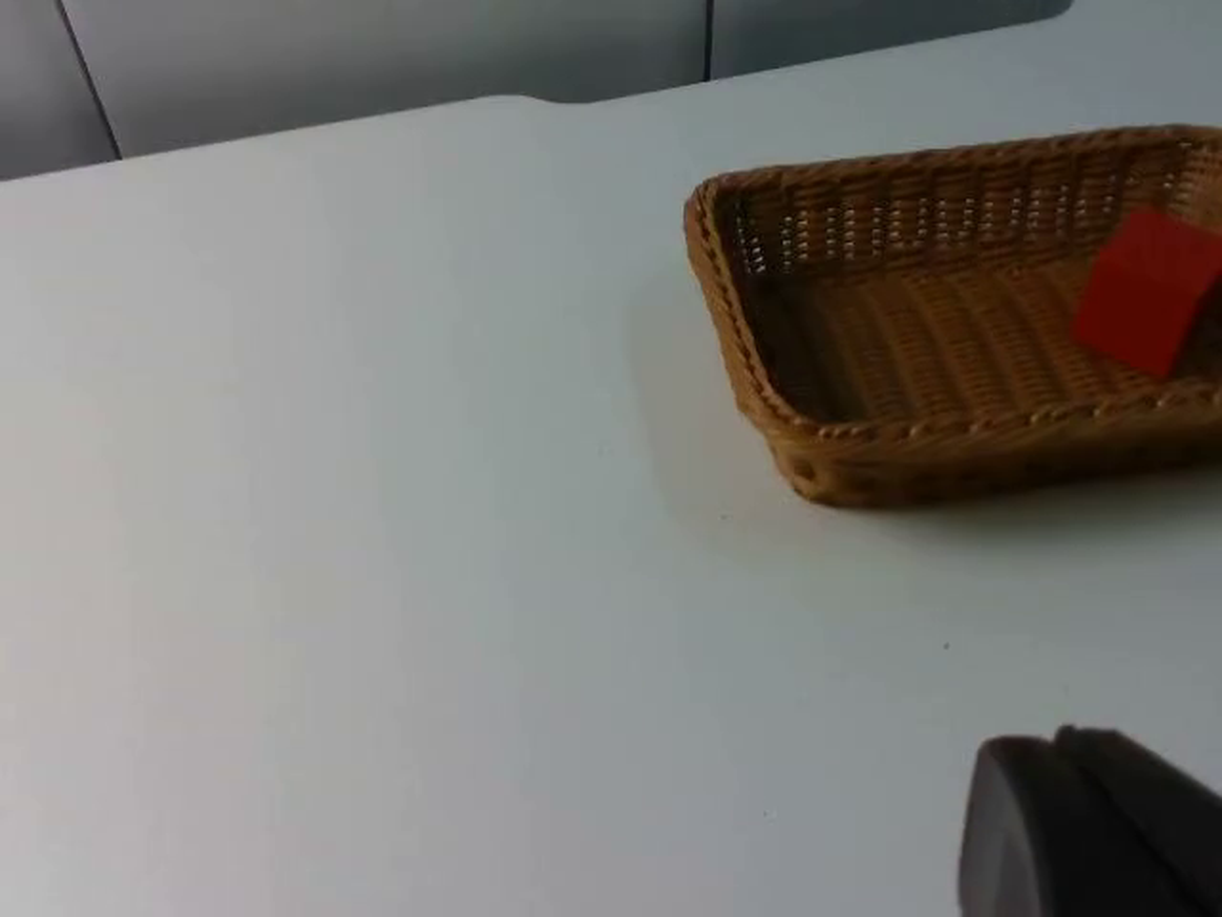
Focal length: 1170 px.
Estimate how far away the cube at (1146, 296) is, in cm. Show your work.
Real size ≈ 7.1 cm
Edges: (1121, 362), (1177, 220)
Size in the image = √((1177 − 1121)² + (362 − 220)²) = 153 px
Distance = focal length × real size ÷ size in the image = 1170 × 7.1 ÷ 153 = 54.3 cm
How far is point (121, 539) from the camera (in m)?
0.521
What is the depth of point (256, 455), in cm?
55.4
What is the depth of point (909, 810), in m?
0.416
